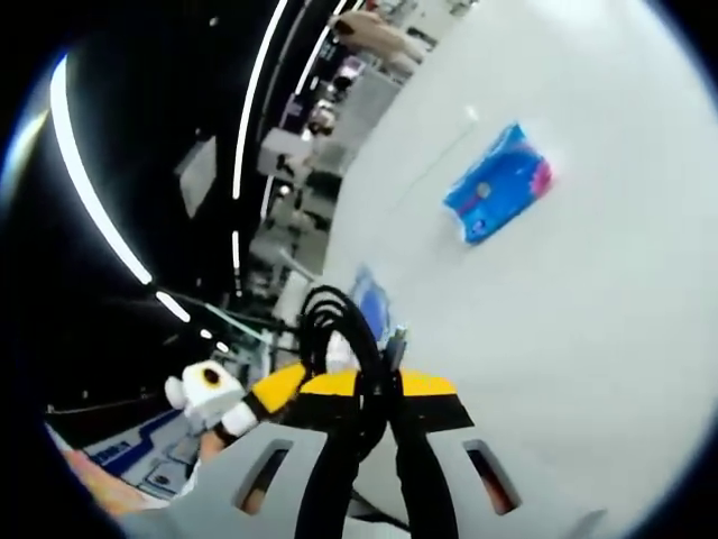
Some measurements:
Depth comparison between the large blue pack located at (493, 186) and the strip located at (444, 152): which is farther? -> strip
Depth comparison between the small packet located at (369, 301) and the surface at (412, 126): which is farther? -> surface at (412, 126)
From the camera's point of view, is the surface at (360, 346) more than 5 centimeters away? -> yep
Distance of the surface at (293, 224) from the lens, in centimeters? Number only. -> 455.9
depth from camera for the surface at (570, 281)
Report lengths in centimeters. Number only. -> 13.9
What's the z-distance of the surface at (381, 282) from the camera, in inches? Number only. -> 17.1
